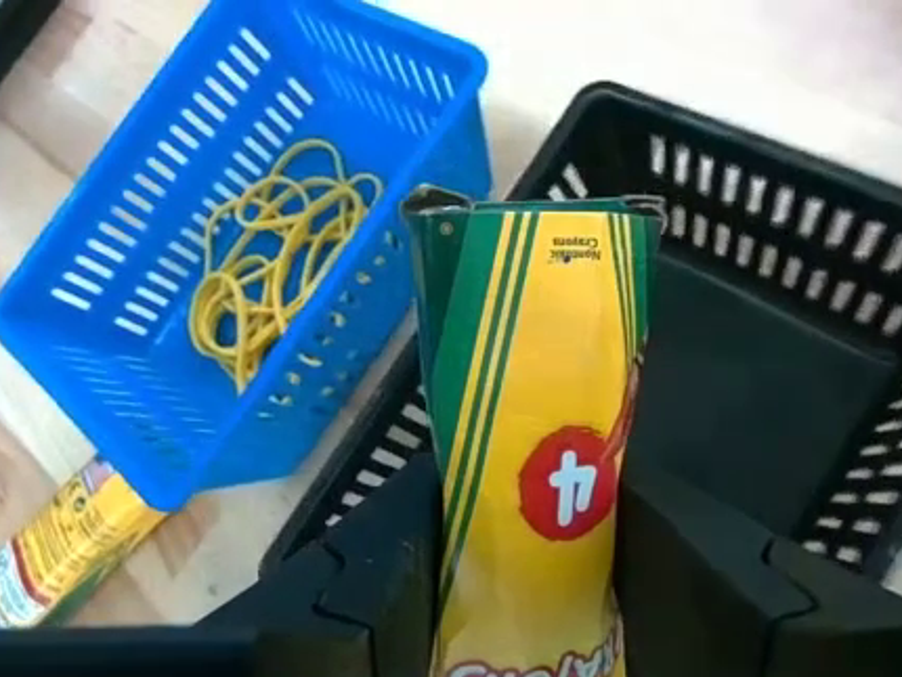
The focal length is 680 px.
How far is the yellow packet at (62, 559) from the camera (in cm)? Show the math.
Physical size ~ 3.3 cm
Opposite edges: (28, 524), (93, 590)
Size in pixels = sqrt((93 - 28)**2 + (590 - 524)**2) = 93 px
Depth = focal length * physical size / size in pixels = 680 * 3.3 / 93 = 24.1 cm
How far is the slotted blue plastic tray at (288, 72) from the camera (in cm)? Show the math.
Physical size ~ 11.5 cm
Opposite edges: (115, 132), (390, 332)
Size in pixels = sqrt((390 - 115)**2 + (332 - 132)**2) = 340 px
Depth = focal length * physical size / size in pixels = 680 * 11.5 / 340 = 23.0 cm
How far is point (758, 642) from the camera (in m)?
0.059
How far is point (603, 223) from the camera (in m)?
0.085
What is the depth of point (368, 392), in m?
0.232
